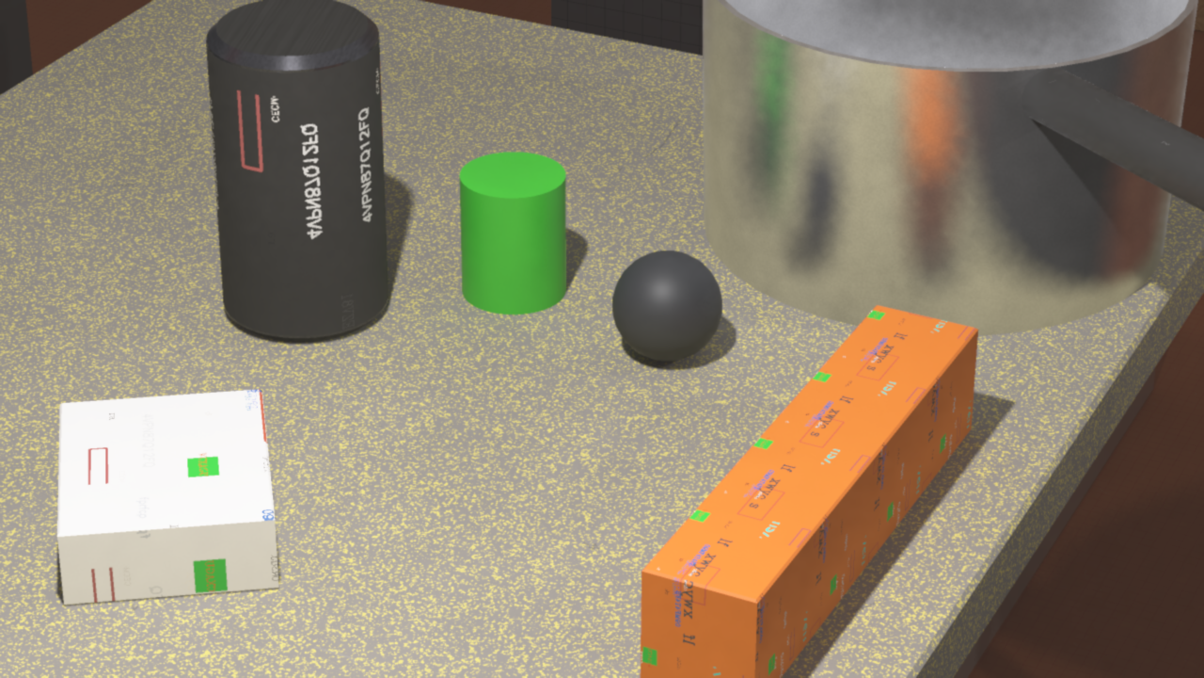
Please give distance of the ball at (667, 305) from the can at (299, 168). Use a full sentence. As the crow flies, the ball at (667, 305) to the can at (299, 168) is 14.9 centimeters.
From the camera, how far is the ball at (667, 305)? Use a full sentence. From where the picture was taken, the ball at (667, 305) is about 112.2 centimeters away.
Depth estimate for the can at (299, 168), please. Use a full sentence. The can at (299, 168) sits 112.0 centimeters from the camera.
Which one is less deep in the scene, the box at (165, 497) or the surface at (1103, 626)? Use a full sentence. Of the two, the box at (165, 497) and the surface at (1103, 626), the one nearest the camera is the box at (165, 497).
What's the depth of the surface at (299, 205) in this frame? Use a full sentence. From the lens, the surface at (299, 205) is about 112.7 centimeters away.
what is distance of the surface at (1050, 631) to the camera
Use a full sentence. The depth of the surface at (1050, 631) is 262.9 centimeters.
